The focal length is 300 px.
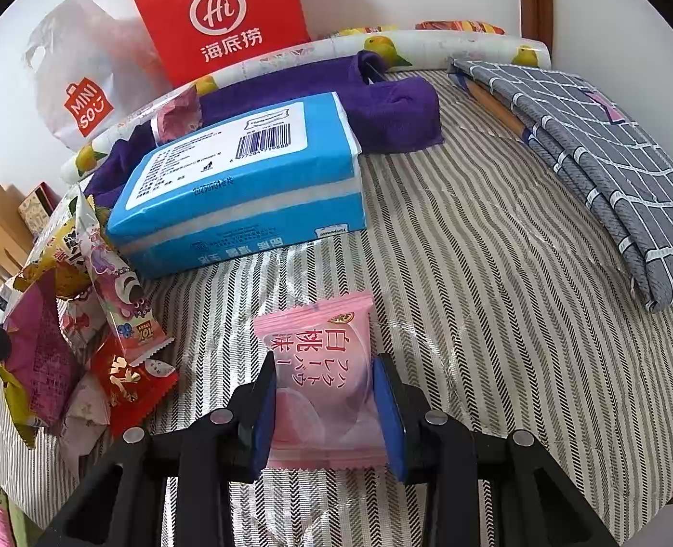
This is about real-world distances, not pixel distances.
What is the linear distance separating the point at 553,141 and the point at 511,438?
222 mm

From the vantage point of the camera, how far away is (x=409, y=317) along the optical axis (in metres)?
0.136

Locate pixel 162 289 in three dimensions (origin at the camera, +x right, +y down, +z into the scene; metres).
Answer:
(-0.118, 0.010, 0.176)

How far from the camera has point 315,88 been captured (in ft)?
1.040

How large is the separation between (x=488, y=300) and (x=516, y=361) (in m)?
0.034

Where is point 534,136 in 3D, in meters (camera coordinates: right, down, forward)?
(0.174, -0.122, 0.199)

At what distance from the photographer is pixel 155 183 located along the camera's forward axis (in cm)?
14.7

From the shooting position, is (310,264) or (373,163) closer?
(310,264)

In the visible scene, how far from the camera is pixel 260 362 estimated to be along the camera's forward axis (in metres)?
0.135

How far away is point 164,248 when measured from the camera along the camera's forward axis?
0.525 ft

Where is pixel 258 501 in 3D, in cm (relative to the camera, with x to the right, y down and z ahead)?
(-3.3, 9.7, 9.6)

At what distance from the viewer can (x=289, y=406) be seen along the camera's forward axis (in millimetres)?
104

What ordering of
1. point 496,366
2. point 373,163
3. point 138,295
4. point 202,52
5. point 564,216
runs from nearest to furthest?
point 496,366 → point 138,295 → point 564,216 → point 373,163 → point 202,52

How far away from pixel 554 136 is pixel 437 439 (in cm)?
22.3

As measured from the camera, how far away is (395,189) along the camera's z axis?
19.3cm

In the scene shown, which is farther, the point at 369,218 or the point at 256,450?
the point at 369,218

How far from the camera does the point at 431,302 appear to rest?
0.139 m

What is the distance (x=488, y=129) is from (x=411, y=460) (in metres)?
0.277

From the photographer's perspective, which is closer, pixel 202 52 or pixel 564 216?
pixel 564 216

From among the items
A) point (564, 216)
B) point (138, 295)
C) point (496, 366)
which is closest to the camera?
point (496, 366)

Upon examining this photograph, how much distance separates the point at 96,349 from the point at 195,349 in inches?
3.68

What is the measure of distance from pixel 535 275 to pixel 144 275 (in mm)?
244

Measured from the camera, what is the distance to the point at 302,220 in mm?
161
